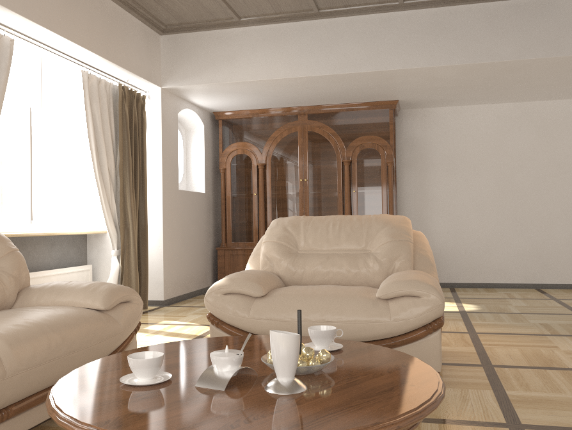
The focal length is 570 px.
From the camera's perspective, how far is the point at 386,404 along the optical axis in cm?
142

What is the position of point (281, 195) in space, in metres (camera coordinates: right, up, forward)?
(-0.05, 0.25, 7.16)

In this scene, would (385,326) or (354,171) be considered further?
(354,171)

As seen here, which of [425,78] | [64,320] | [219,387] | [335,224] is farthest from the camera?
[425,78]

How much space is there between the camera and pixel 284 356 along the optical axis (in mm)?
1537

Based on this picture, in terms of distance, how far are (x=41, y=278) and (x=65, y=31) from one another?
2260mm

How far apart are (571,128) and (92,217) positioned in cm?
573

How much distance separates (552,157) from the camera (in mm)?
6950

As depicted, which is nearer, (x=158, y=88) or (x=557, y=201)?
(x=158, y=88)

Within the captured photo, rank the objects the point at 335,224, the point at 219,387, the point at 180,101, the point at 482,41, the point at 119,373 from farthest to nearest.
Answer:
the point at 180,101, the point at 482,41, the point at 335,224, the point at 119,373, the point at 219,387

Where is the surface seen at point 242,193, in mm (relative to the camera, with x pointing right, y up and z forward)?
(-563, 271, 7282)

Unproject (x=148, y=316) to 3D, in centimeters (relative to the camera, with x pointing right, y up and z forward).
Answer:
(-128, -95, 527)

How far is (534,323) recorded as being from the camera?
4.62 meters

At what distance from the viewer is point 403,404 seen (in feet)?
4.65

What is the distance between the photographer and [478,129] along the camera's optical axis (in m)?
7.15

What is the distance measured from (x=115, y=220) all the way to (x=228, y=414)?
14.1ft

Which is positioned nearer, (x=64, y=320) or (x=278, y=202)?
(x=64, y=320)

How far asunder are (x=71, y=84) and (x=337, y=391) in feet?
17.0

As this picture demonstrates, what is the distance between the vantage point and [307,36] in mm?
5630

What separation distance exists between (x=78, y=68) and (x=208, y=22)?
4.54ft

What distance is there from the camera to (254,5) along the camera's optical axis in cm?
533

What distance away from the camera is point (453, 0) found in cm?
524

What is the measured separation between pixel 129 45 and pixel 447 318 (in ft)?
12.6
